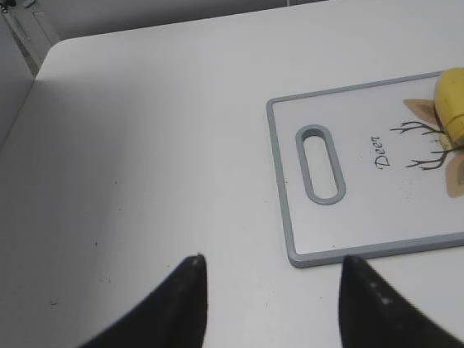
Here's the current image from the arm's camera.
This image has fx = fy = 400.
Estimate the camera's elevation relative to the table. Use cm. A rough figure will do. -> approx. 33 cm
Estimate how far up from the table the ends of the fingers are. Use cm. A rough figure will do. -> approx. 22 cm
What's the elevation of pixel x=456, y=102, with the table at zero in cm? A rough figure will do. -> approx. 4 cm
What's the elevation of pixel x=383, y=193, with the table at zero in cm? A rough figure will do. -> approx. 0 cm
